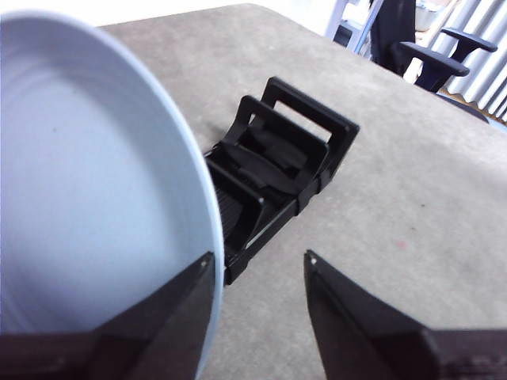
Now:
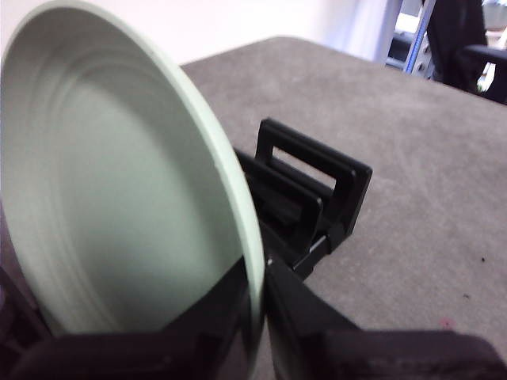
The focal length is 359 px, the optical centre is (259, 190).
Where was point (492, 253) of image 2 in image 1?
[429, 202]
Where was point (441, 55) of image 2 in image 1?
[380, 45]
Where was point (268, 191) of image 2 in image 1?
[274, 139]
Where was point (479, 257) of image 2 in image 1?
[420, 204]
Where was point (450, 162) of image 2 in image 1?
[398, 134]
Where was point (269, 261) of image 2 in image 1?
on the gripper
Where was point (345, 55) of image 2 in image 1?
[311, 32]
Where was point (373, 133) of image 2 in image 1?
[340, 104]
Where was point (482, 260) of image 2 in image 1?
[422, 205]
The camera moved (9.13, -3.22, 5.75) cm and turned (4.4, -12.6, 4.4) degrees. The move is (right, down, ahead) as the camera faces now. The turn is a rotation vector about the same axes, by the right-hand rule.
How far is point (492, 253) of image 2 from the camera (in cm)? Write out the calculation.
Same point in image 1: (429, 202)
Lens distortion: small
With the camera's turn undone = (429, 202) rotated by (-4.4, 12.6, -4.4) degrees = (542, 215)
Disparity in x = 542 − 492 = 50 px
Pixels from centre = 542 − 259 = 283 px
Depth = (focal length × move right − pixels from centre × move ahead) / disparity = (359 × 9.13 − 283 × 5.75) / 50 = (3277.67 − 1627.25) / 50 = 1650.42 / 50 = 33.0 cm
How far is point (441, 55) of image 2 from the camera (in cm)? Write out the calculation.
Same point in image 1: (380, 45)
Lens distortion: small
With the camera's turn undone = (380, 45) rotated by (-4.4, 12.6, -4.4) degrees = (459, 51)
Disparity in x = 459 − 441 = 18 px
Pixels from centre = 459 − 259 = 200 px
Depth = (focal length × move right − pixels from centre × move ahead) / disparity = (359 × 9.13 − 200 × 5.75) / 18 = (3277.67 − 1150) / 18 = 2127.67 / 18 = 118.2 cm
